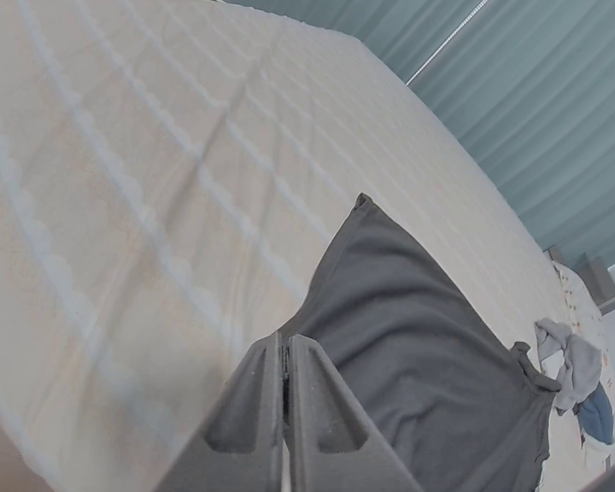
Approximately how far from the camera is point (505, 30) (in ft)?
3.173

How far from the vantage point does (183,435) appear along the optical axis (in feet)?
0.490

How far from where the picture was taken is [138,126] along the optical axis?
0.713ft

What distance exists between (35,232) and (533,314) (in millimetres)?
953

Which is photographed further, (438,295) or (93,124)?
(438,295)

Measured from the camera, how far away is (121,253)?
17.0cm

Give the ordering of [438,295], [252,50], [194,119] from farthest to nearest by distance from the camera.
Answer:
1. [252,50]
2. [438,295]
3. [194,119]

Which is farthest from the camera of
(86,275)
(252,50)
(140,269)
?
(252,50)

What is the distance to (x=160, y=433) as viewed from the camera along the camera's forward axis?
0.142 metres

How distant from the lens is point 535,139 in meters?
1.198

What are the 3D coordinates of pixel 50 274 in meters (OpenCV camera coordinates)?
(-0.157, 0.025, 0.136)

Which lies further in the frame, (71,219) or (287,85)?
(287,85)

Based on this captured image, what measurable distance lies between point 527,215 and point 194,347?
6.103 feet

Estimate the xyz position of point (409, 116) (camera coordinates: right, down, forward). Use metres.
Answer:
(0.326, -0.395, 0.804)

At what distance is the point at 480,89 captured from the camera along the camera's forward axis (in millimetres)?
1189

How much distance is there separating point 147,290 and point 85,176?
100mm

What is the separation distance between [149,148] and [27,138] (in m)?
0.105

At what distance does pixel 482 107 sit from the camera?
4.059 feet

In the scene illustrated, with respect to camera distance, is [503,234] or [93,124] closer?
[93,124]

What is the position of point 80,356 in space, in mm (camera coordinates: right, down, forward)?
(-129, 70, 132)

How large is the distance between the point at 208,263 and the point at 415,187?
43.6cm

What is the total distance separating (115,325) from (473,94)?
65.49 inches

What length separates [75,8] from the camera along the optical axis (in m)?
0.214
